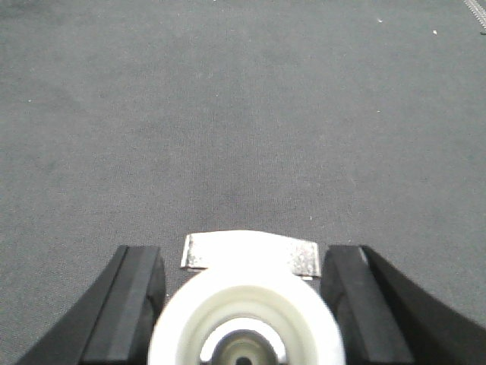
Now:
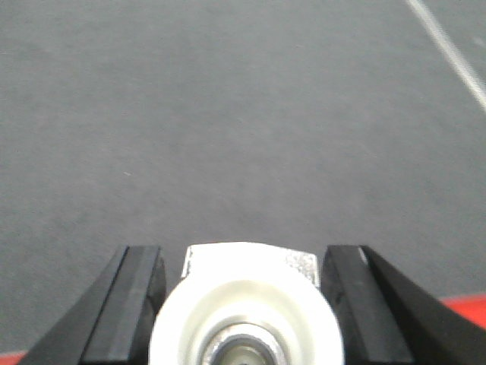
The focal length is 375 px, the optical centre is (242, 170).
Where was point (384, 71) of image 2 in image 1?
[451, 132]
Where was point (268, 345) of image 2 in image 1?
moved
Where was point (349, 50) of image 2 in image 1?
[408, 102]
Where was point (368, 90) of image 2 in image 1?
[432, 158]
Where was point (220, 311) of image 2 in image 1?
moved
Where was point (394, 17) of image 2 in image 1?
[462, 61]
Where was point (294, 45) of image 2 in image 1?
[340, 92]
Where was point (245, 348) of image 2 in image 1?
moved
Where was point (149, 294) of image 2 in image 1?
on the gripper
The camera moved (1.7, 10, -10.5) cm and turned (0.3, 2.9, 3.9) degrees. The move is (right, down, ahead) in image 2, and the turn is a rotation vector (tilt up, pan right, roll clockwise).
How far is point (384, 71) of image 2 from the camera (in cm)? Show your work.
In image 1: (451, 132)
Lens distortion: small
Without the rotation = (451, 132) rotated by (-0.3, -2.9, -3.9) degrees = (424, 122)
Shift in y = 122 - 71 = 51 px
Pixels from centre = 122 - 170 = -48 px
Depth = (focal length * move down - pixels from centre * move ahead) / shift = (375 * 10 - (-48) * (-10.5)) / 51 = (3750 - 504) / 51 = 3246 / 51 = 63.6 cm
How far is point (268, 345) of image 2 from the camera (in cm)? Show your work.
In image 1: it moved, so can't triangulate
Depth by eye ~ 9.1 cm
